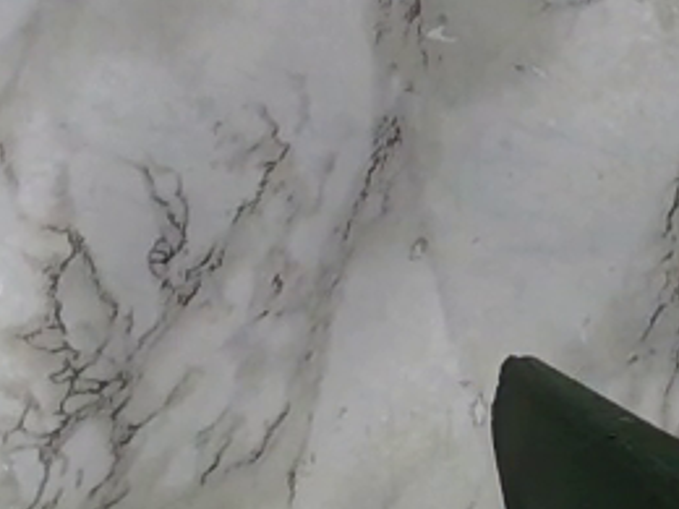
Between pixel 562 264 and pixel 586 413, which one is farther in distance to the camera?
pixel 562 264

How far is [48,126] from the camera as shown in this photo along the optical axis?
0.243m

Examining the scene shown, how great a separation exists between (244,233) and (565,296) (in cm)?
8.1

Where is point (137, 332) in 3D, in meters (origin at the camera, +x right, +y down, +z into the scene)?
(-0.051, 0.020, 0.251)

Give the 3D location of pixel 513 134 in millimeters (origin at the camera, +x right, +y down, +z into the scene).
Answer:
(41, -29, 254)

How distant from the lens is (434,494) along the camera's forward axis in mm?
264

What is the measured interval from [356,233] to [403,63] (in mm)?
42

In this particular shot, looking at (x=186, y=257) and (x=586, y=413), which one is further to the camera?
(x=186, y=257)

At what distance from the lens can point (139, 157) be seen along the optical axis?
24.6 centimetres

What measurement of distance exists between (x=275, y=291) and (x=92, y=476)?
0.218ft

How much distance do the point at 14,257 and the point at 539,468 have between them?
0.523 ft

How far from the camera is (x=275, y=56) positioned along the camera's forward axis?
246 millimetres

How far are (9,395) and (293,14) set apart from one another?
0.386 feet

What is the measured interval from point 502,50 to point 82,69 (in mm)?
101

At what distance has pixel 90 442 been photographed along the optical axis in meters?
0.254

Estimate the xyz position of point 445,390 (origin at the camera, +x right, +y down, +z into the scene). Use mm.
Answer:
(26, 34, 261)

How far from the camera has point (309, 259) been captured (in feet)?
0.831

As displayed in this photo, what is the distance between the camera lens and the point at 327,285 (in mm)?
255

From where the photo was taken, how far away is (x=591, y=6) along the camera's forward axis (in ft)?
0.826

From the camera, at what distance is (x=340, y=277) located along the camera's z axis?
255 mm
